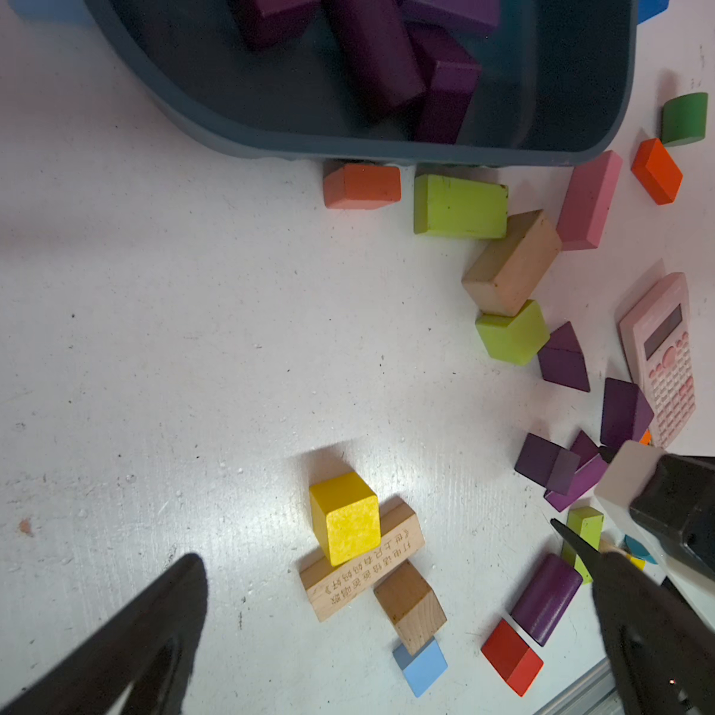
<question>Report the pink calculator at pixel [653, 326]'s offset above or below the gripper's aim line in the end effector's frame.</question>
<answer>Down: 4.8 centimetres</answer>
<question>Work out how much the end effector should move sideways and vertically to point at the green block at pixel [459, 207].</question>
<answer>Right: 3.4 centimetres, up: 5.4 centimetres</answer>
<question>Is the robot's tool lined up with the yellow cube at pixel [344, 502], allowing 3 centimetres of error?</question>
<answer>No</answer>
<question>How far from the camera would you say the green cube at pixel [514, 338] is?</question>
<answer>Approximately 24.6 centimetres</answer>
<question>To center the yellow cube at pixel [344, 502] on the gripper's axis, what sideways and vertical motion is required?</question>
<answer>Left: 2.9 centimetres, down: 7.1 centimetres</answer>
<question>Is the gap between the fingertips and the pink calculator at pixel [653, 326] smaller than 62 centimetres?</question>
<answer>Yes</answer>
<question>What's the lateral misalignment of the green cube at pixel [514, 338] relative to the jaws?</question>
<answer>Right: 7.1 centimetres</answer>
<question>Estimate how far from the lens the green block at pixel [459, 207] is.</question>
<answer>Approximately 22.8 centimetres</answer>
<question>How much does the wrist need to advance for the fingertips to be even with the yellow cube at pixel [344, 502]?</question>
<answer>Approximately 9.0 centimetres</answer>
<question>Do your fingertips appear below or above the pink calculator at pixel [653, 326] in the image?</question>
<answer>Below</answer>
